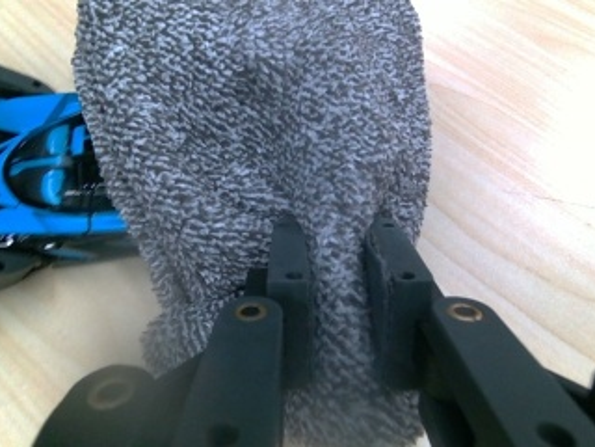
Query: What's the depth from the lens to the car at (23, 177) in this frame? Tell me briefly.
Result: Roughly 14.2 cm.
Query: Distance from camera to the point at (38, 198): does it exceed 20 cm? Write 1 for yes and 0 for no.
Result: 0
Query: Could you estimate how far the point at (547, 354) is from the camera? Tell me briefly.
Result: The camera is 14.7 cm from the point at (547, 354).
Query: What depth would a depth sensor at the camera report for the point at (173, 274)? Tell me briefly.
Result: Depth: 9.8 cm.
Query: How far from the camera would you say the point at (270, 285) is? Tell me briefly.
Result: Its depth is about 7.4 cm.
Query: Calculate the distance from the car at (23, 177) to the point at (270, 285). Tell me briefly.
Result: Approximately 11.9 cm.
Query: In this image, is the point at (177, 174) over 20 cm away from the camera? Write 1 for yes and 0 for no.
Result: 0
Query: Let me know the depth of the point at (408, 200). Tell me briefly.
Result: It's 10.7 cm away.
